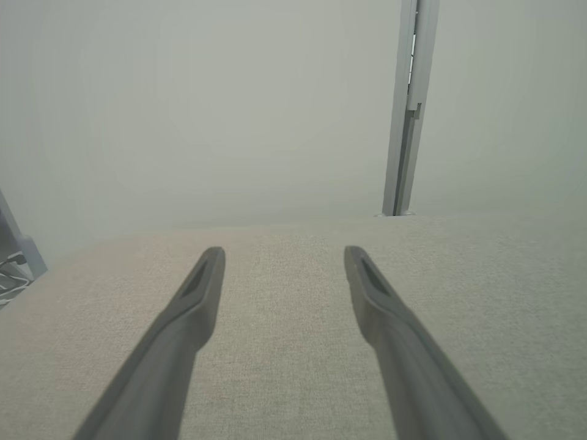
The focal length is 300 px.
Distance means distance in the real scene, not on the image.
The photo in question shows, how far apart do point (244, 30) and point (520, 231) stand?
595mm

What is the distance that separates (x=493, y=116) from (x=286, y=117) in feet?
1.531

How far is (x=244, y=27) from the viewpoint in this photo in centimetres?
59.9

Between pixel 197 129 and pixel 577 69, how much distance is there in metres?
0.846

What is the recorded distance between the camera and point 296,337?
24.1 cm

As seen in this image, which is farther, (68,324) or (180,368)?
(68,324)

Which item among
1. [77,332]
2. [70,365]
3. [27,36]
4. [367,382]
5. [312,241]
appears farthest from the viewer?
[27,36]

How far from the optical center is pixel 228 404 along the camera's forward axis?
0.194 m

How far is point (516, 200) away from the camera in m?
0.760

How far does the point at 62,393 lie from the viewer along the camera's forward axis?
0.208 meters

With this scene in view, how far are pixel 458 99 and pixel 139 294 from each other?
721mm

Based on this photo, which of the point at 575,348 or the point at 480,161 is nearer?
the point at 575,348

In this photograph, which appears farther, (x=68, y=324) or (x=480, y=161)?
(x=480, y=161)

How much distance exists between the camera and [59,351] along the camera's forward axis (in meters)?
0.247

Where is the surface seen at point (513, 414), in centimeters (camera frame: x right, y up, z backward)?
(14.0, -12.3, -17.9)

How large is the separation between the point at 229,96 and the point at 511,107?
626 mm

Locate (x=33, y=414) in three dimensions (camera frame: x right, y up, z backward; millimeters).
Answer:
(-185, -138, -195)

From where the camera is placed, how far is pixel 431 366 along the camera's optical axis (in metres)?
0.061

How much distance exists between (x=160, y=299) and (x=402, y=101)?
24.52 inches

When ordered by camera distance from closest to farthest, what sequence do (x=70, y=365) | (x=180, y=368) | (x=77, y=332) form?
1. (x=180, y=368)
2. (x=70, y=365)
3. (x=77, y=332)

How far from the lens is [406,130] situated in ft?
2.288

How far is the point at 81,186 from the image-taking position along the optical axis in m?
0.714

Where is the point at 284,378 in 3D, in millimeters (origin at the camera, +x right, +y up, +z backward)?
(-6, -114, -209)
